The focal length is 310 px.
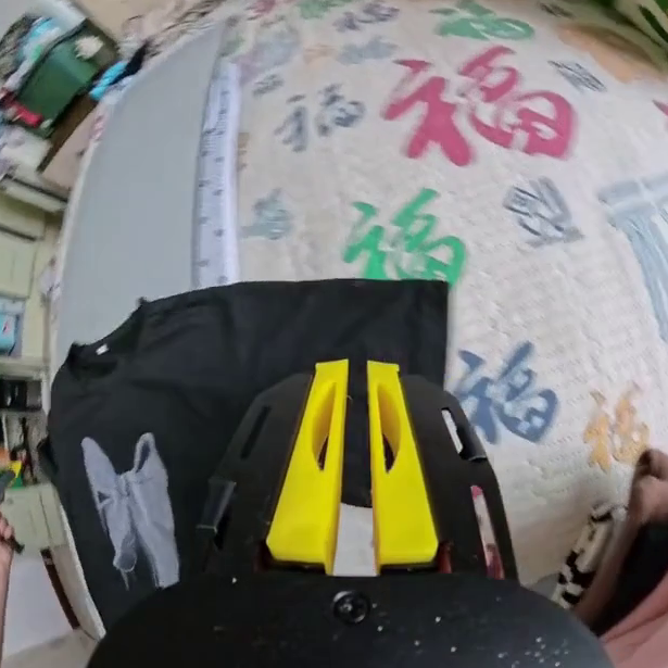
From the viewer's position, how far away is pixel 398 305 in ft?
1.040

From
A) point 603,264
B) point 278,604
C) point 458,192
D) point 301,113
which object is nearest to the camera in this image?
point 278,604

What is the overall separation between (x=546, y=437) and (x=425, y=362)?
14.4 centimetres

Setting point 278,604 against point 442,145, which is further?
point 442,145

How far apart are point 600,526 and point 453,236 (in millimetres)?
336

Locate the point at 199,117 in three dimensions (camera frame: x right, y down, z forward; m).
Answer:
(-0.290, -0.465, 0.542)

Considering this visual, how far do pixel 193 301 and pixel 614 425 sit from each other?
533mm

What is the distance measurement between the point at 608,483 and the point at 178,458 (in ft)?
1.750

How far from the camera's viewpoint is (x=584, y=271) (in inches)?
9.81

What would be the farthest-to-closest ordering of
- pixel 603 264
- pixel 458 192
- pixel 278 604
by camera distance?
pixel 458 192 > pixel 603 264 > pixel 278 604

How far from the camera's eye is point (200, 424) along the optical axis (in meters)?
0.380

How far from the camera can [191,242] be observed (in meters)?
0.450

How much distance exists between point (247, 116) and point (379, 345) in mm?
491

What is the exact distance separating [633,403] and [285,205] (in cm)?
47.4

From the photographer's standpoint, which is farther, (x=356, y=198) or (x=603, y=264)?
(x=356, y=198)

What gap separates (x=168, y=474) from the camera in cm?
38.7

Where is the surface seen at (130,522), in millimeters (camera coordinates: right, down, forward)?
(-368, 314, 407)

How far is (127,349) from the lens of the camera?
0.452m

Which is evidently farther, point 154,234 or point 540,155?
point 154,234

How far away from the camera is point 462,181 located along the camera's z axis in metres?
0.314

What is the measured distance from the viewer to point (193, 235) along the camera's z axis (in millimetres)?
451

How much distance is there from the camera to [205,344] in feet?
1.309

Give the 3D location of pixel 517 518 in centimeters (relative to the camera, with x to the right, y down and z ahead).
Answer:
(18.2, 17.9, 23.2)
